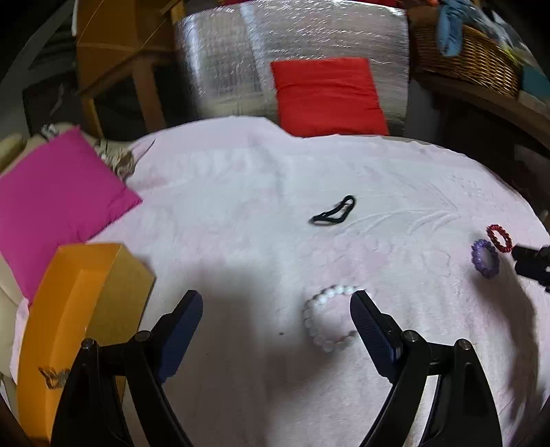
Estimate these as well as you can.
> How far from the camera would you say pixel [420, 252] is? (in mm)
197 millimeters
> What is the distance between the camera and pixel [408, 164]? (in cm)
36.2 centimeters
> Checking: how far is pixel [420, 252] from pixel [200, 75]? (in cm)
102.1 centimeters
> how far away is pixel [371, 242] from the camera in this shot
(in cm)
22.0 centimeters
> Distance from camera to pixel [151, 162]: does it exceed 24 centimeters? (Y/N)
Y
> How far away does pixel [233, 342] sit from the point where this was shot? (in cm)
16.4 centimeters
